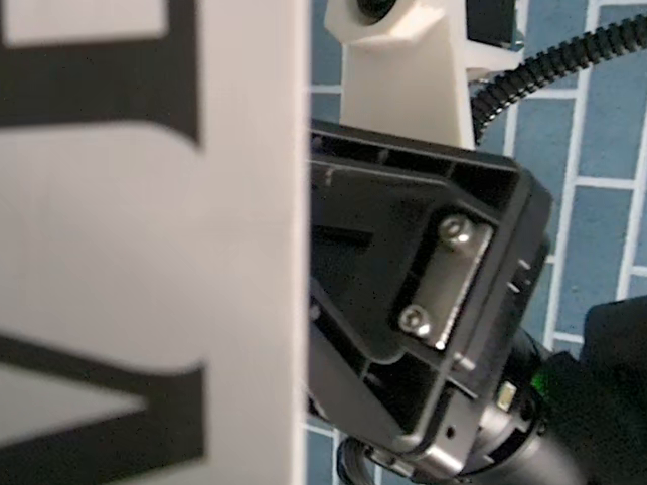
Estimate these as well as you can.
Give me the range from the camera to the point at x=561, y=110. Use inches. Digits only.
24.1
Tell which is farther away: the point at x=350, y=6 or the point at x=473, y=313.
point at x=350, y=6
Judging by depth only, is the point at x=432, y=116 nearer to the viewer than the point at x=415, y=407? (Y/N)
N
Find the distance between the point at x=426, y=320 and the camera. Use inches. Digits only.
6.4
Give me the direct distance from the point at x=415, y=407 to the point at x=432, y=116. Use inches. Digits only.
3.0
